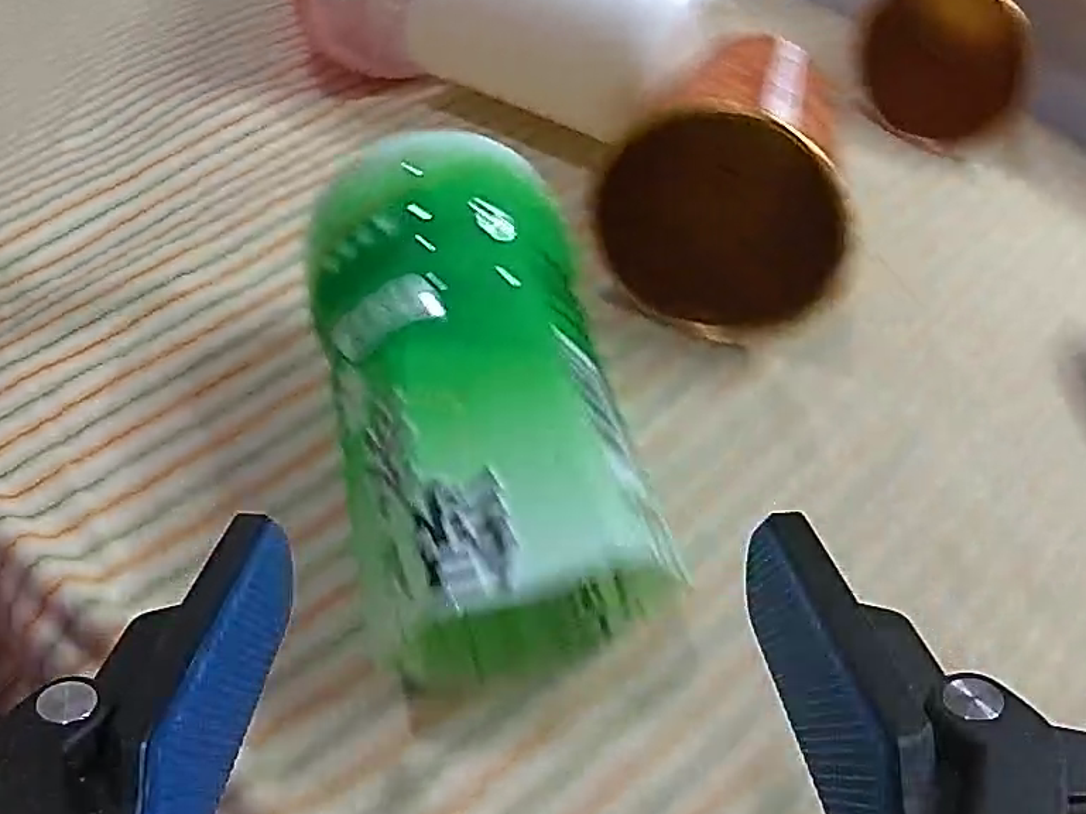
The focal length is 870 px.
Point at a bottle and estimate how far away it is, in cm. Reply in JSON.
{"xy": [509, 539], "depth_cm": 14.0}
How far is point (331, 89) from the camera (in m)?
0.332
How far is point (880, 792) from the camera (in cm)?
6.6
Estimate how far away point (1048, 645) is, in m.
0.177
